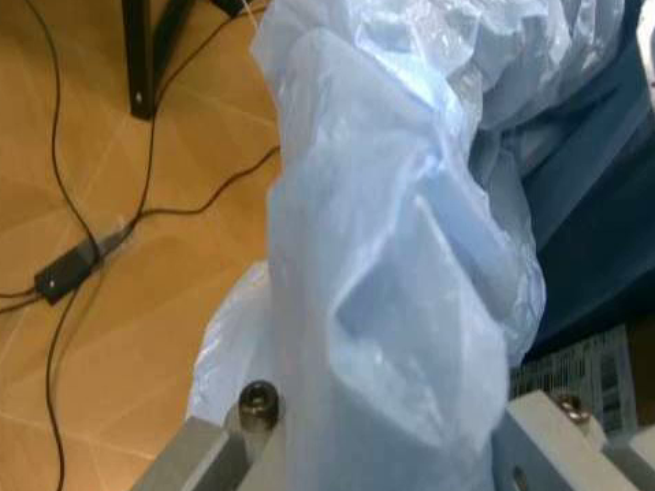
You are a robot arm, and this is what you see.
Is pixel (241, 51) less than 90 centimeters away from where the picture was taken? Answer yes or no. no
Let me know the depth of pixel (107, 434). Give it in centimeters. Approximately 86.7 centimeters.
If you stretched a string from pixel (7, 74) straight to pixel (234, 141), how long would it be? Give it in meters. Somewhere around 0.585 meters.
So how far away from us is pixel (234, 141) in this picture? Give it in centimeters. Its depth is about 129.2 centimeters.
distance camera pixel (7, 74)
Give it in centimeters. That's 120.2 centimeters.
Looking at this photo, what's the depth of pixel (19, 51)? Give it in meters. 1.249 meters from the camera.
